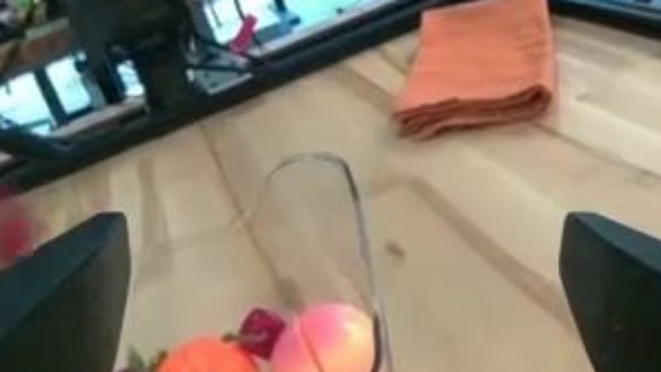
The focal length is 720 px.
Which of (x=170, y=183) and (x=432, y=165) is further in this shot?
(x=170, y=183)

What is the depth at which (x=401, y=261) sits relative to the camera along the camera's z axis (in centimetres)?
42.5

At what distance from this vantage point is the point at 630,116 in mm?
484

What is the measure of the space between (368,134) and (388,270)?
192 mm

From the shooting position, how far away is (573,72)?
1.872ft

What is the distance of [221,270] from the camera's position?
0.476m

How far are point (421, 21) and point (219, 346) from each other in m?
0.474

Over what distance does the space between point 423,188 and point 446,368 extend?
167 millimetres

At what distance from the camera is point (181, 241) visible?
1.728 feet

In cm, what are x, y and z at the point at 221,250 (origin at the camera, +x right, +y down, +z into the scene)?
(-7.5, 4.3, 49.9)

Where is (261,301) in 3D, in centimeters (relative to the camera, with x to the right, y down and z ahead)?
(-4.1, 6.7, 43.1)

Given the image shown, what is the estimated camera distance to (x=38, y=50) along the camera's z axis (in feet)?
5.467

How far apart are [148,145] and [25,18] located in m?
1.204

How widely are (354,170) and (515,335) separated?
8.72 inches

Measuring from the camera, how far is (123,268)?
101 millimetres

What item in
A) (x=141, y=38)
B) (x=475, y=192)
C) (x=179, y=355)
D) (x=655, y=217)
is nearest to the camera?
(x=179, y=355)

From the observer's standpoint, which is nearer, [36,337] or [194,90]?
[36,337]

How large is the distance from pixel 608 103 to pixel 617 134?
4.7cm

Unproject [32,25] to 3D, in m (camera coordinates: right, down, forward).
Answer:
(-0.721, -0.387, 1.687)

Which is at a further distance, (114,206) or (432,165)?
(114,206)

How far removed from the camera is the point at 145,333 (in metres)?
0.441

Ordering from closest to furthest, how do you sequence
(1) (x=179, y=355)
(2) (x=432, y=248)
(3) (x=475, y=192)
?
(1) (x=179, y=355) < (2) (x=432, y=248) < (3) (x=475, y=192)

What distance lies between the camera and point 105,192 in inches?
25.93
